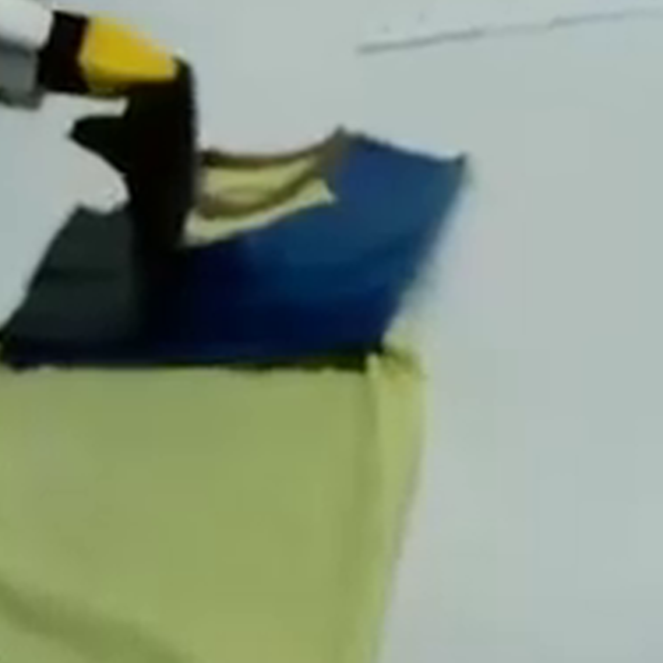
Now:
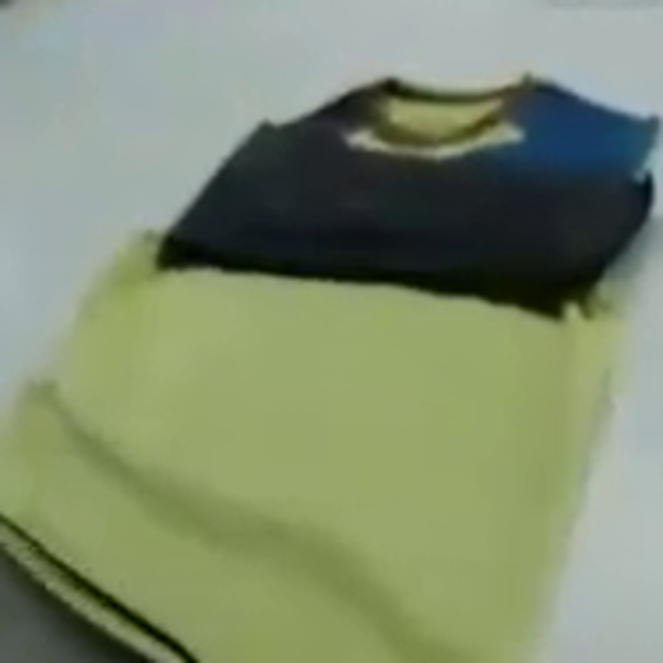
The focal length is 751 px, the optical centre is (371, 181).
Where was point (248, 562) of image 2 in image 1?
[96, 658]
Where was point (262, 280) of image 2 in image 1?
[94, 373]
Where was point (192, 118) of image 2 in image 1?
[34, 210]
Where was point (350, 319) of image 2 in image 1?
[174, 405]
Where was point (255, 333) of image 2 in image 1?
[90, 428]
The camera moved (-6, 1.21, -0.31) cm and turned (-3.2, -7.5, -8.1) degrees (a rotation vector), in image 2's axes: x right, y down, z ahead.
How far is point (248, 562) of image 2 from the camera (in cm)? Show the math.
In image 1: (96, 658)
Lens distortion: too large to triangulate
Depth by eye ≈ 30.2 cm
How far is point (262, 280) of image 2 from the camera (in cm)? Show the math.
In image 1: (94, 373)
Lens distortion: too large to triangulate
Depth by eye ≈ 46.7 cm
